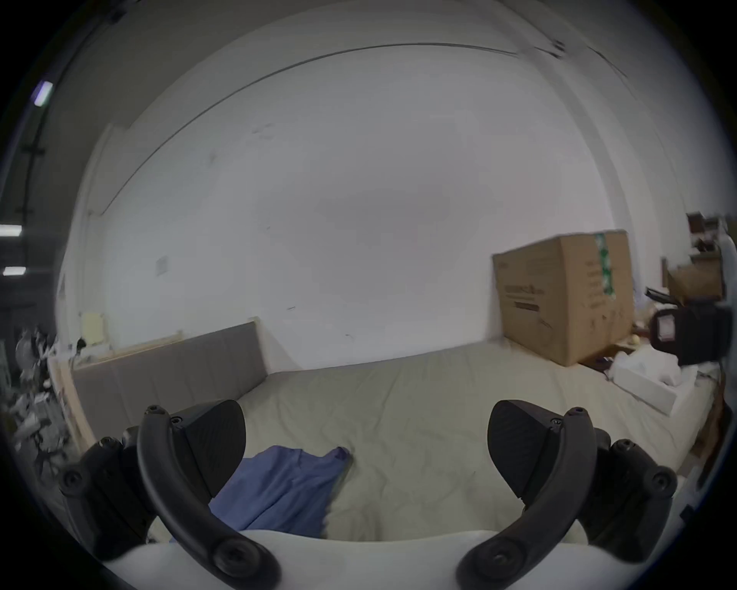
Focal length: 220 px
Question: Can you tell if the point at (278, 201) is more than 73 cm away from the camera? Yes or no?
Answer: Yes

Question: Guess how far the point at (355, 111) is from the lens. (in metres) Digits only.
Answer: 1.215

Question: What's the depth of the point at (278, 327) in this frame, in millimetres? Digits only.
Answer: 1323

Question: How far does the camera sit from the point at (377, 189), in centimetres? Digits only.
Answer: 122.7

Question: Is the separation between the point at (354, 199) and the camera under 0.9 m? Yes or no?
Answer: No

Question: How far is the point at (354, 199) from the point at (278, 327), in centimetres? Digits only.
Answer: 93.5

